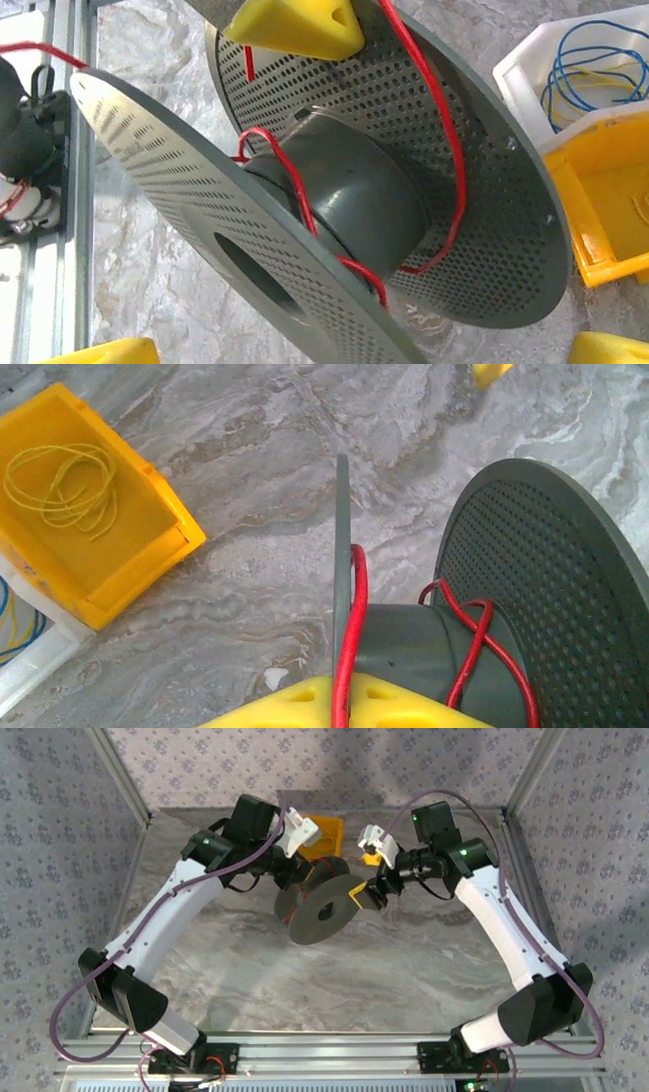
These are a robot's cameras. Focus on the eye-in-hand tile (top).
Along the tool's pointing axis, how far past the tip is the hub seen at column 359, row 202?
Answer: 72 millimeters.
